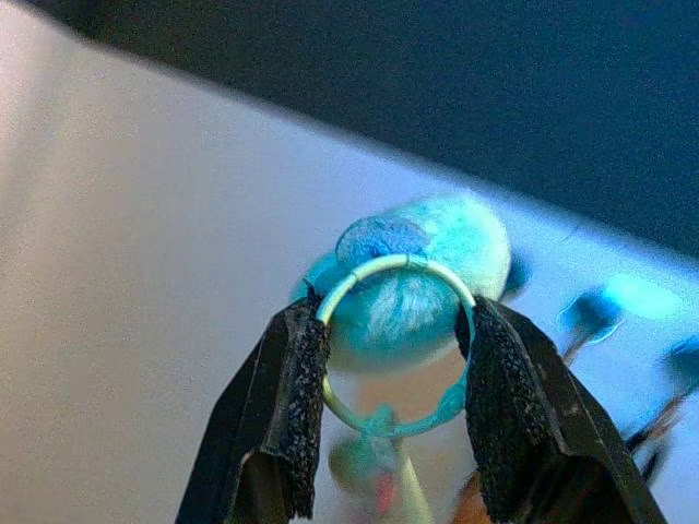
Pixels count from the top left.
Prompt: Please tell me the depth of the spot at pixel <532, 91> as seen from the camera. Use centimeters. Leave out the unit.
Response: 19.7

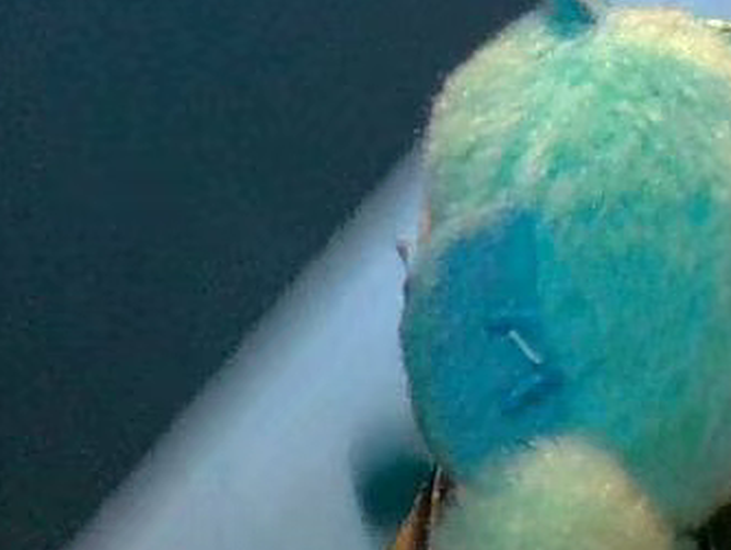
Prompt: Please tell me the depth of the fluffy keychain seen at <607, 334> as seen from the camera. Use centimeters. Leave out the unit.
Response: 6.5

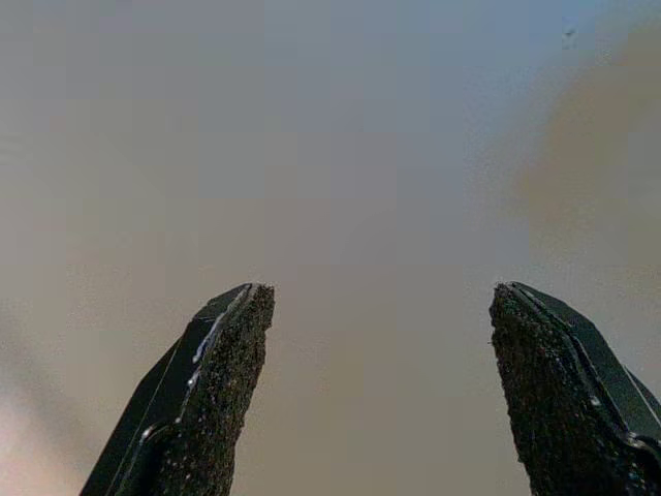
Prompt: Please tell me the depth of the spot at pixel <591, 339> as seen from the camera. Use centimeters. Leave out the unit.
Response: 7.7

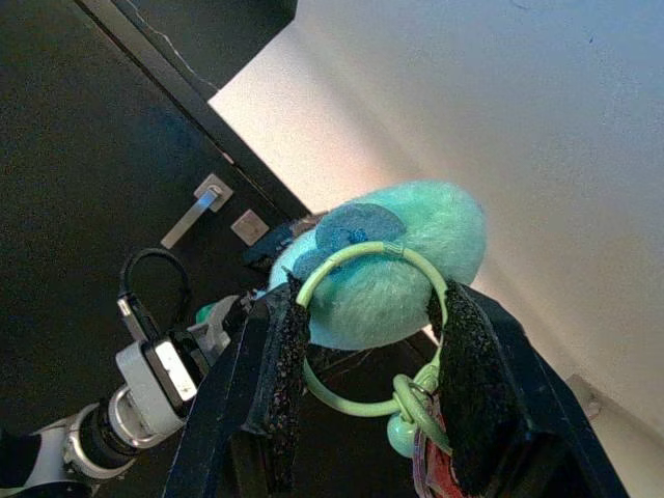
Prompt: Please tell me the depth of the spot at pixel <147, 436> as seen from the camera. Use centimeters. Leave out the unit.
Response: 27.5

